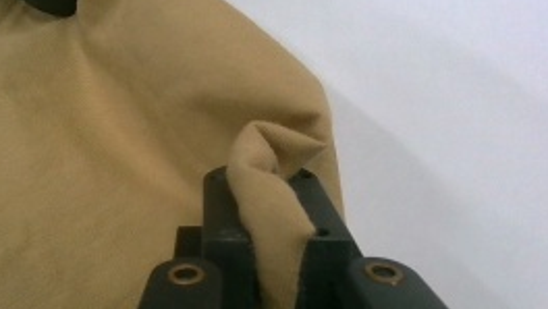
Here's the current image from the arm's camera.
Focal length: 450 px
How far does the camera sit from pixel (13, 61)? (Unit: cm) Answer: 16.5 centimetres
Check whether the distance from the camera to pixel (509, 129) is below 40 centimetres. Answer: Yes
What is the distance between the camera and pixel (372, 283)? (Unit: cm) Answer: 6.7 centimetres
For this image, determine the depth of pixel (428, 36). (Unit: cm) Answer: 19.6 centimetres
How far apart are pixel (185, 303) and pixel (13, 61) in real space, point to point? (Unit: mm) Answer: 149 millimetres
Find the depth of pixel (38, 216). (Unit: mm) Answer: 127 millimetres
